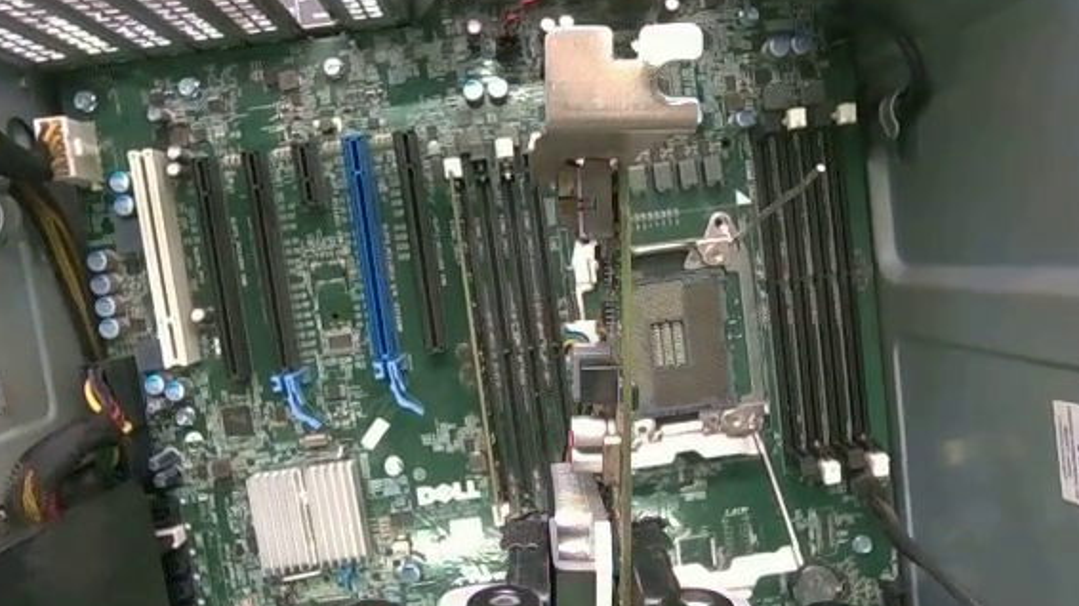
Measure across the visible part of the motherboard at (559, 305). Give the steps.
Actual size ≈ 30.6 cm
Edges: (142, 370), (871, 257)
Size in the image = √((871 - 142)² + (370 - 257)²) = 738 px
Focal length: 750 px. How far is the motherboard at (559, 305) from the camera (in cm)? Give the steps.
Distance from the camera = focal length × actual size / size in the image = 750 × 30.6 / 738 = 31.1 cm
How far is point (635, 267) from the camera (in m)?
0.31
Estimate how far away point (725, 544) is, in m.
0.32
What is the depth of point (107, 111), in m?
0.30
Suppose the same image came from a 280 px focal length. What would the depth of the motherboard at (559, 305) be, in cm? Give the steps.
Distance from the camera = focal length × actual size / size in the image = 280 × 30.6 / 738 = 11.6 cm
